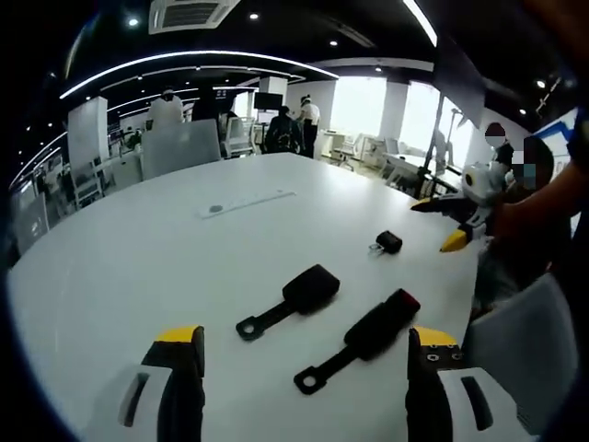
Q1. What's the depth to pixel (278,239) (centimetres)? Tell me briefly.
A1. The distance from the camera to pixel (278,239) is 39.3 cm.

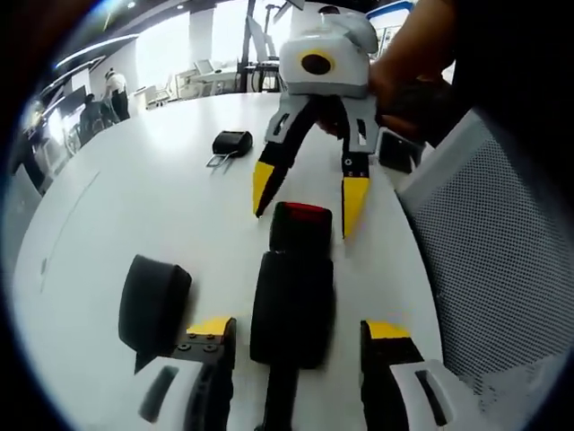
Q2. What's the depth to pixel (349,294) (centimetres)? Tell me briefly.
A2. The distance from the camera to pixel (349,294) is 14.4 cm.

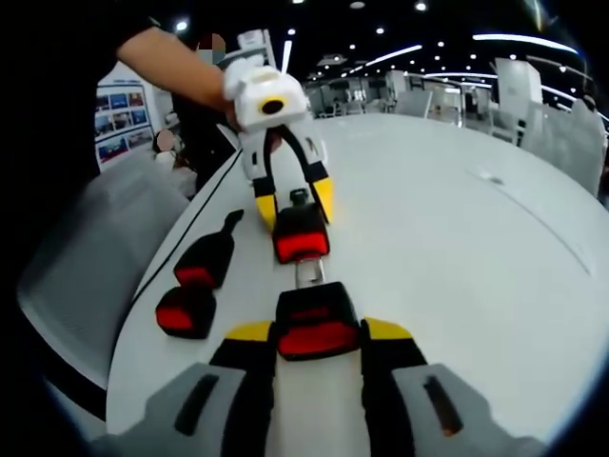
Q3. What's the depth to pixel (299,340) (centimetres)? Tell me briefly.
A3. The distance from the camera to pixel (299,340) is 10.0 cm.

